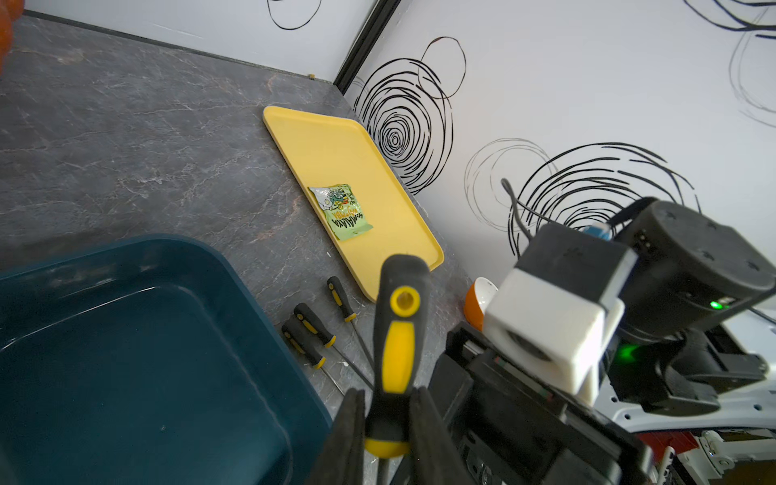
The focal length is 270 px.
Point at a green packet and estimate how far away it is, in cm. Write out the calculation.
Pixel: (342, 210)
Opposite edges: (327, 187), (356, 236)
Apparent size = √((356 - 327)² + (236 - 187)²) = 57 px
True size ≈ 9.4 cm
Distance = focal length × true size / apparent size = 270 × 9.4 / 57 = 44.5 cm
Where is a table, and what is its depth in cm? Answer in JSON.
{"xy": [125, 126], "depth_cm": 31.5}
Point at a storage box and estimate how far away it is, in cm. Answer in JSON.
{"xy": [138, 361], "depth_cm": 22.2}
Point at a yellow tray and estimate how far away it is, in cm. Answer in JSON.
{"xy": [336, 138], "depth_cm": 57.8}
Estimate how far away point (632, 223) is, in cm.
15.3
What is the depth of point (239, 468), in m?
0.231
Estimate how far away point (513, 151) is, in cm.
60.5
